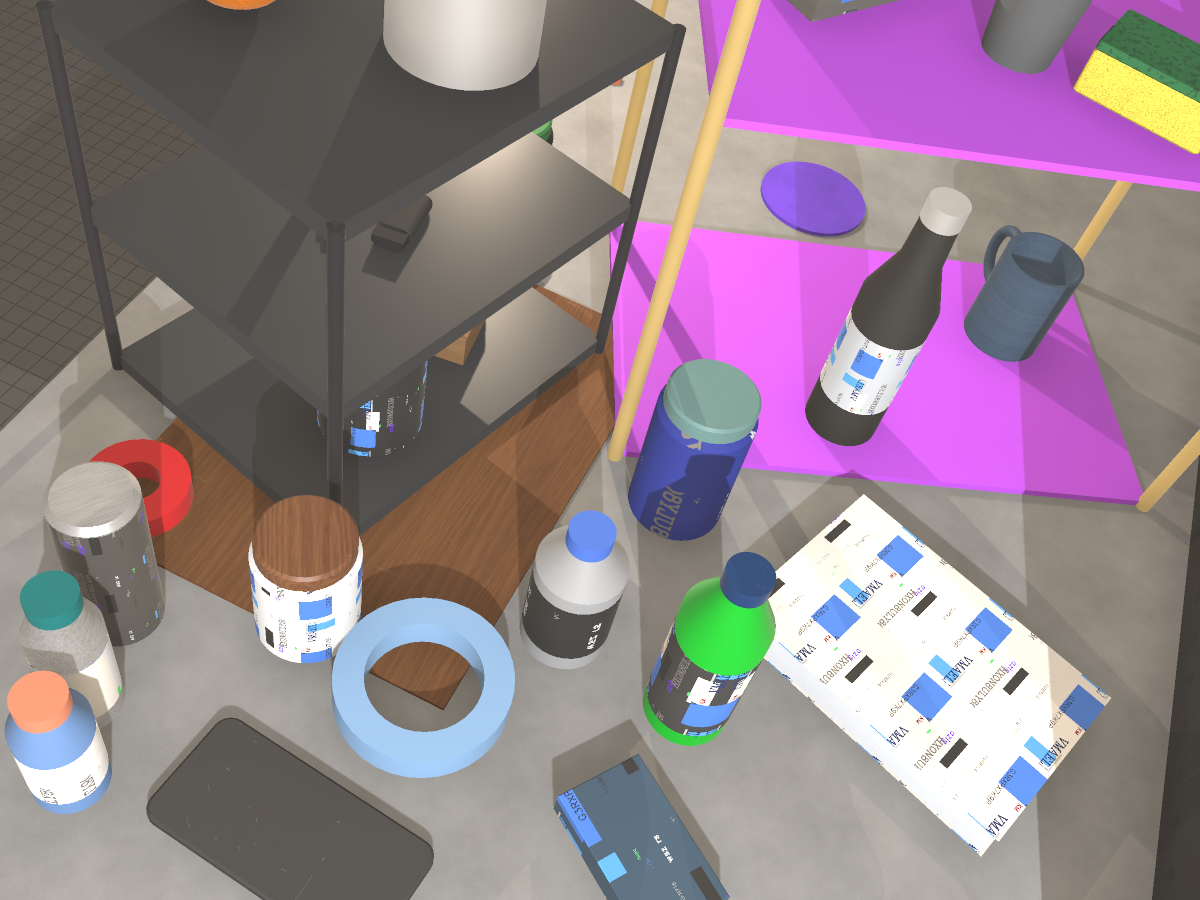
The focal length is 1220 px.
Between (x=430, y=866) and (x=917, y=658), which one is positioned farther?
(x=917, y=658)

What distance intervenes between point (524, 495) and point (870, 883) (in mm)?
356

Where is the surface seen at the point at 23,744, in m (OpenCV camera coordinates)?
(-0.307, 0.157, 0.649)

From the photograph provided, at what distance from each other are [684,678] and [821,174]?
636 millimetres

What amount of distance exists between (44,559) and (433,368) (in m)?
0.307

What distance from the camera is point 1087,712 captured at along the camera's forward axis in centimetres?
84.1

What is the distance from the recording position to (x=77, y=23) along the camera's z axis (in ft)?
2.211

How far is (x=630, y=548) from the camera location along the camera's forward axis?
894 mm

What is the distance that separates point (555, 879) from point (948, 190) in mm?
518

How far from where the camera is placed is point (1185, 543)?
0.991 meters

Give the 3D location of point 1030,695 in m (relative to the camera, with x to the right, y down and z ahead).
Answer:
(0.297, 0.169, 0.842)

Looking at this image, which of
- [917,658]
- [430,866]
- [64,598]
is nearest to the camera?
[64,598]

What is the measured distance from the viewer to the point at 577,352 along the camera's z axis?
0.982 m

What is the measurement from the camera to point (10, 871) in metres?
0.687

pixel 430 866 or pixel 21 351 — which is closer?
pixel 430 866

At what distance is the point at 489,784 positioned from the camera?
766 mm

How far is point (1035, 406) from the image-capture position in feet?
3.444

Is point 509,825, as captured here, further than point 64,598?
Yes

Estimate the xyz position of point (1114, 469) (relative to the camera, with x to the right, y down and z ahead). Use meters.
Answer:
(0.430, 0.016, 1.020)

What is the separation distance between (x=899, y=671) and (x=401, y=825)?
348mm

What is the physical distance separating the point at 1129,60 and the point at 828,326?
367 millimetres

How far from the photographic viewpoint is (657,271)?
1073mm

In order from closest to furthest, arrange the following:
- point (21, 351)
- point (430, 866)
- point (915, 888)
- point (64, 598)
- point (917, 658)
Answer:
1. point (64, 598)
2. point (430, 866)
3. point (915, 888)
4. point (917, 658)
5. point (21, 351)
